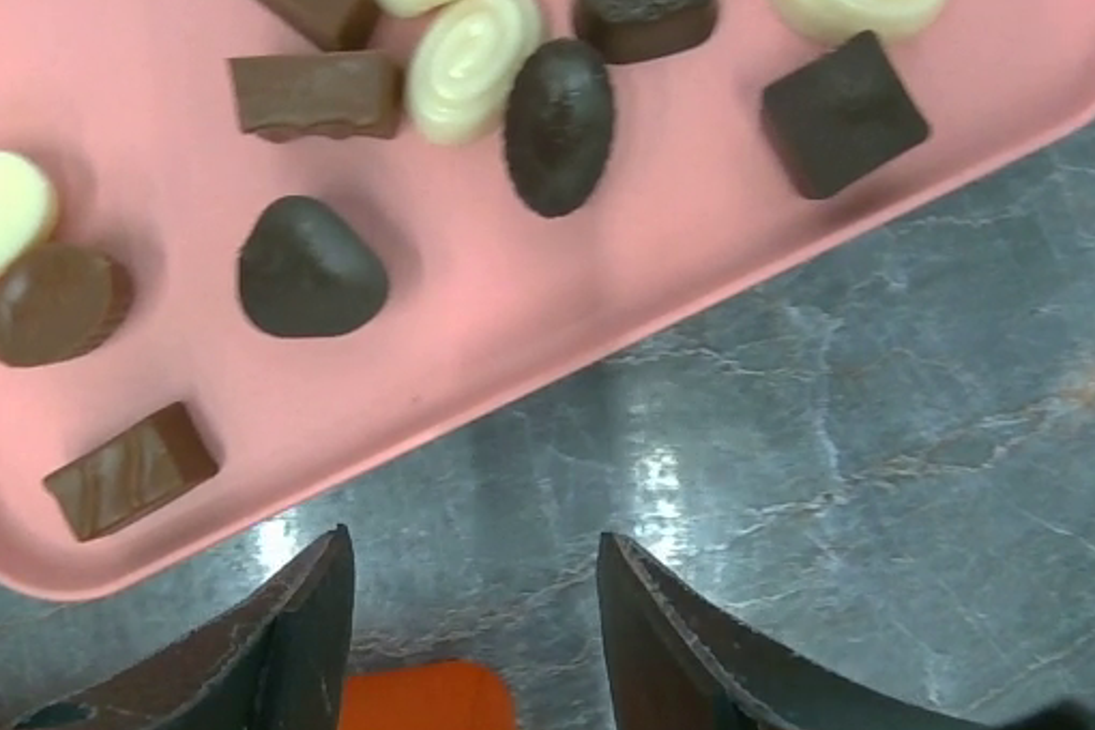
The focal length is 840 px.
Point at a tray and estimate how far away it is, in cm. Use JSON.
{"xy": [86, 33], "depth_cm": 20.2}
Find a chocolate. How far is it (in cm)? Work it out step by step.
Location: (840, 119)
Edge pixels: (809, 64), (871, 172)
Apparent span = √((871 − 809)² + (172 − 64)²) = 125 px
Real span ≈ 2.6 cm
Depth = focal length × real span ÷ apparent span = 840 × 2.6 ÷ 125 = 17.5 cm
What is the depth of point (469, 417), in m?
0.20
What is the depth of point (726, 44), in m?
0.19
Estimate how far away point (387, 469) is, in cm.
21.2
